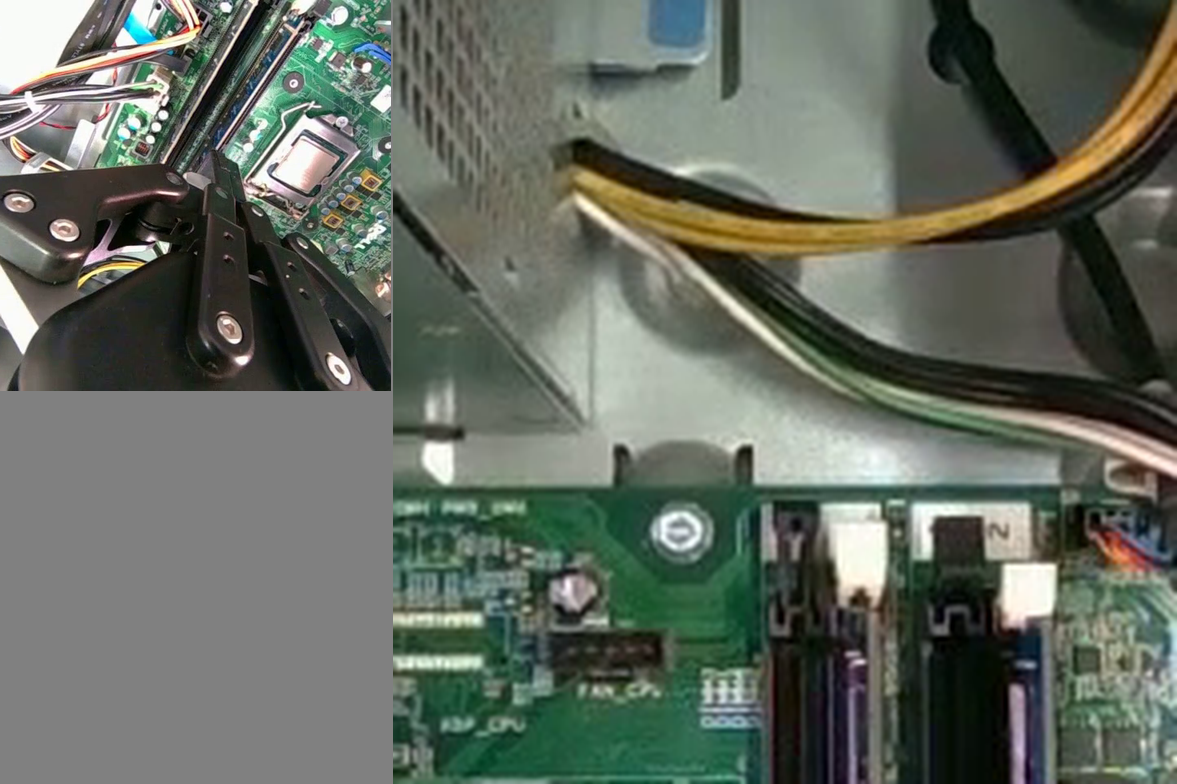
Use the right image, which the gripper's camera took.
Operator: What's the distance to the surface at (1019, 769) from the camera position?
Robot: 7.6in
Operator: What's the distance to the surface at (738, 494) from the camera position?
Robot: 8.6in
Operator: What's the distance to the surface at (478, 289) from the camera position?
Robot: 5.5in
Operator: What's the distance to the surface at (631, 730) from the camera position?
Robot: 8.3in
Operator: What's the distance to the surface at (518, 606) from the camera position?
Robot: 8.4in
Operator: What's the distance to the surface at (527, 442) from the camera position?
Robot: 8.8in
